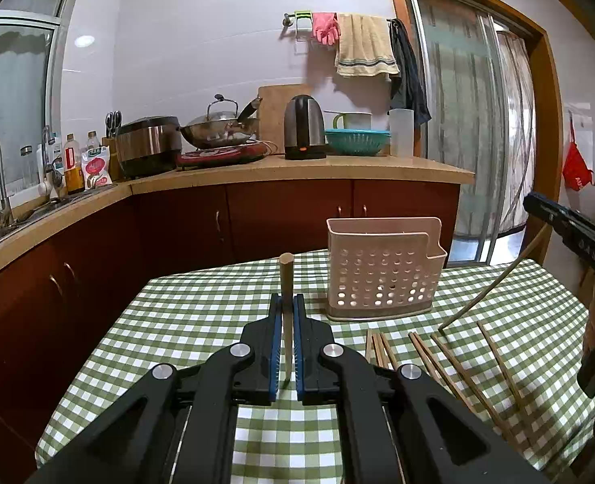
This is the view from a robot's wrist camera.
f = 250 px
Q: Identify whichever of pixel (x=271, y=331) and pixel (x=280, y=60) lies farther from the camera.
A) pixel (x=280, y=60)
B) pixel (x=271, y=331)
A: A
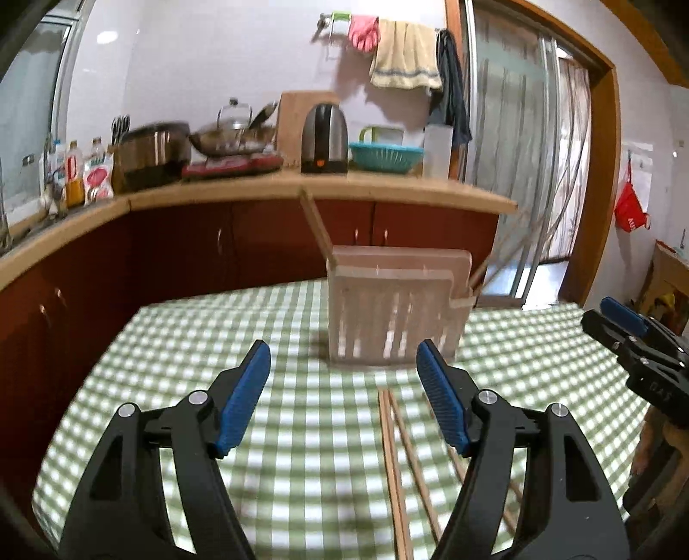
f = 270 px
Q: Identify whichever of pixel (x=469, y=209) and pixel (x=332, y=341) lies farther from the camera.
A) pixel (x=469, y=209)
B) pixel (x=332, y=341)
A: A
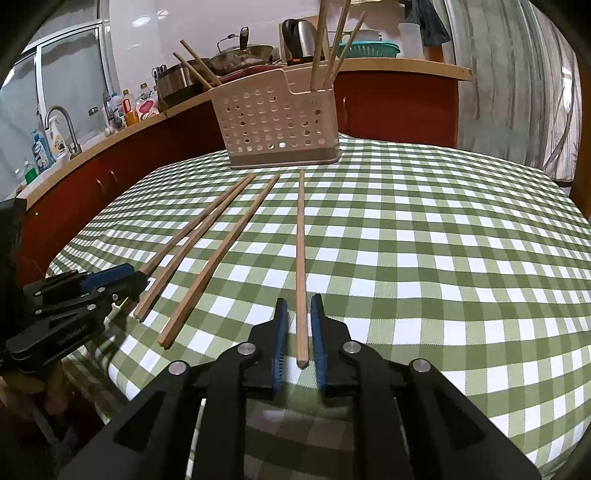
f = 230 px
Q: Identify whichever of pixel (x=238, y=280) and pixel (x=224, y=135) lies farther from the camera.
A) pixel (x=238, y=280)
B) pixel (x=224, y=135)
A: B
